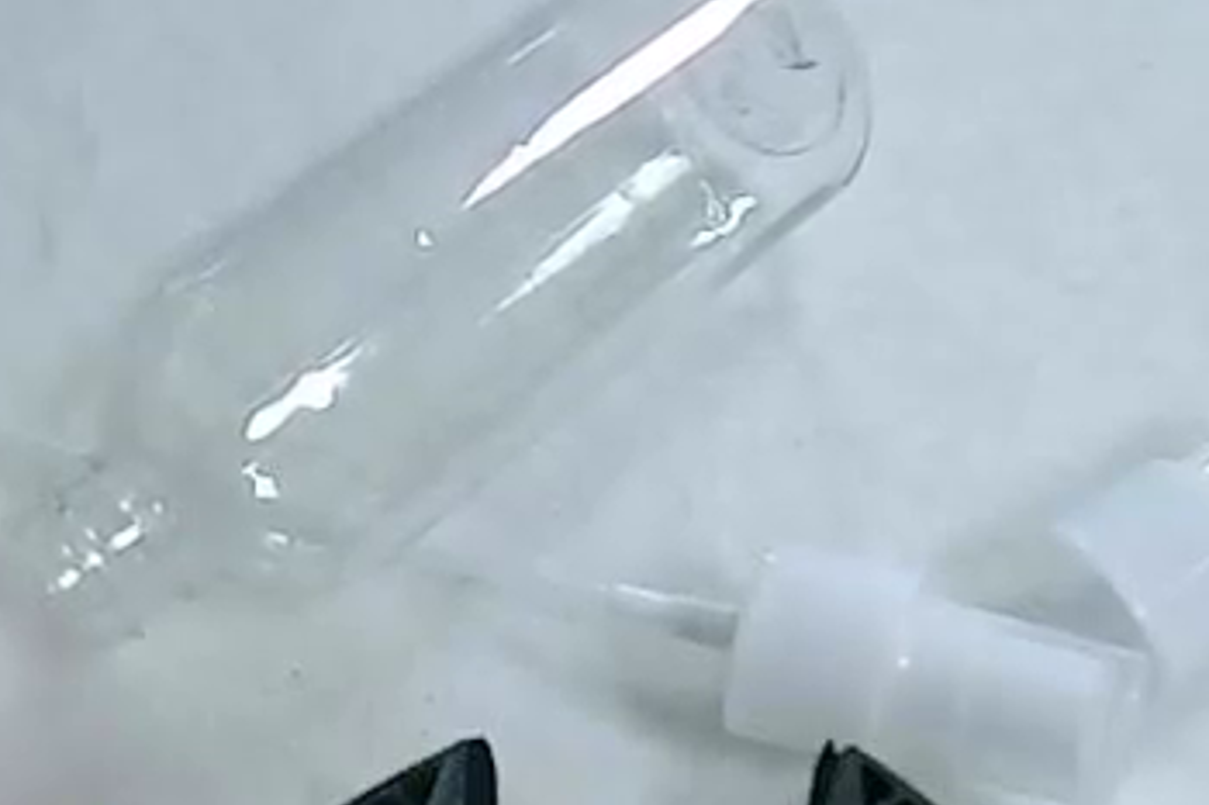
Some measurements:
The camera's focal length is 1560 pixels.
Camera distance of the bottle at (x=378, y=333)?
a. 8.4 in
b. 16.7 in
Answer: a. 8.4 in
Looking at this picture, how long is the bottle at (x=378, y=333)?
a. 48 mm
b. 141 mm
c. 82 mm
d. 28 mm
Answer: b. 141 mm
